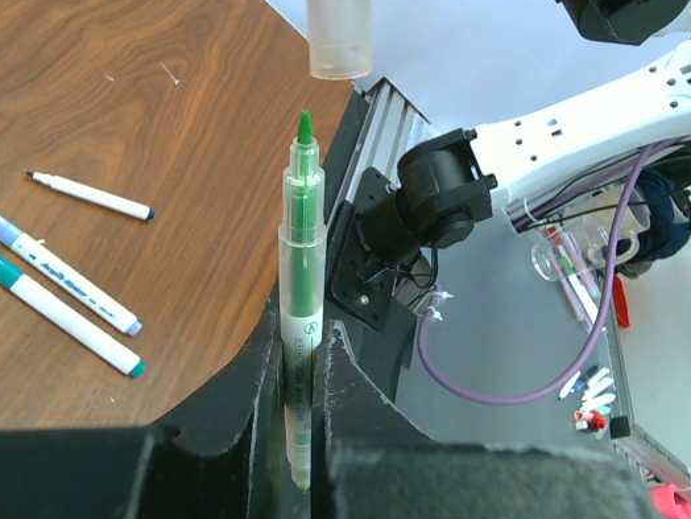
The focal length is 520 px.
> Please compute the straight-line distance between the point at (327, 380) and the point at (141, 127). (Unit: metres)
0.381
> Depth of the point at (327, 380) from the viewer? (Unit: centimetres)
9.6
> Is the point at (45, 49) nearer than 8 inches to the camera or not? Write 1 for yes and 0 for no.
0
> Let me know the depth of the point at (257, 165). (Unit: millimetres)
489
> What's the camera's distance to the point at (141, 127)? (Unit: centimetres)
41.4
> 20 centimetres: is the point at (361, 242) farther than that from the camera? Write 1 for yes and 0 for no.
1
